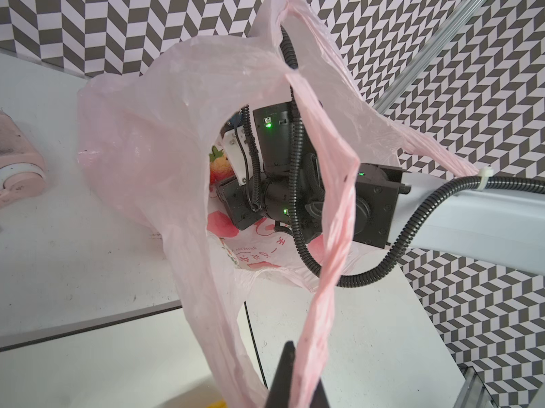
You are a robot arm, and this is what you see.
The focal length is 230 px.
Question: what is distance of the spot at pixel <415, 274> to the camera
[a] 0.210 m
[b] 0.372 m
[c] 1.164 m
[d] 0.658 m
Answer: [d]

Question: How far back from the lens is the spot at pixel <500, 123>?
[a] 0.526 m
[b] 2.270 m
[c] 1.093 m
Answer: [a]

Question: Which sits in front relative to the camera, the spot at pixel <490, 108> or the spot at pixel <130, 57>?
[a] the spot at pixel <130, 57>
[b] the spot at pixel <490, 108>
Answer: [a]

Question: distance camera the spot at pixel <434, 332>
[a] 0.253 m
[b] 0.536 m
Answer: [b]

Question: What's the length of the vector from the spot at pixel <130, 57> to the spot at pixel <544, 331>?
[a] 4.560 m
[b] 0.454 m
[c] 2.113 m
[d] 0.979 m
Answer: [d]

